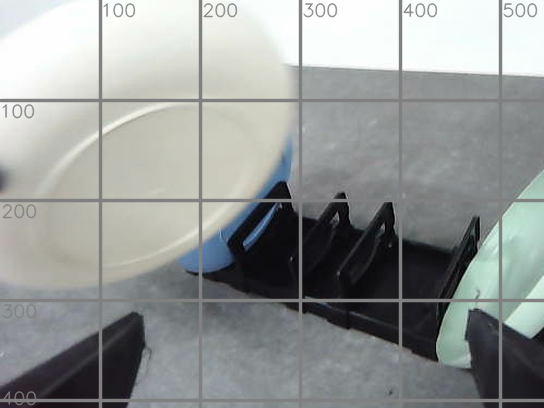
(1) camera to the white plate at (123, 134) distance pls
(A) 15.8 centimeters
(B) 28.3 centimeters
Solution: B
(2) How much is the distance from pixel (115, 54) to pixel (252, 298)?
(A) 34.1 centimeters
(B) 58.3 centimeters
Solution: A
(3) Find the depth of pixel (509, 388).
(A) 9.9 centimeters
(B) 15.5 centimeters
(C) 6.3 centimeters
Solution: A
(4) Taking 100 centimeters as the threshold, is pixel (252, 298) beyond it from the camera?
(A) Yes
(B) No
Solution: B
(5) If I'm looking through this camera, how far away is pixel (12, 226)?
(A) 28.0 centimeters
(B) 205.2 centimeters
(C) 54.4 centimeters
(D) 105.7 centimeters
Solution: A
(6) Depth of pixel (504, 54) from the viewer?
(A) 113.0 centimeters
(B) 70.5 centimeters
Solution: B
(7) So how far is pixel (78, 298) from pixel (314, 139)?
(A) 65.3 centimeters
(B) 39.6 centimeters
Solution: B
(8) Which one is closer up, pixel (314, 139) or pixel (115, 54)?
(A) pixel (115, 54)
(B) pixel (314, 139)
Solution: A
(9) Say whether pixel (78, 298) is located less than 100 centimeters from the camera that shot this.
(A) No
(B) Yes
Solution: B
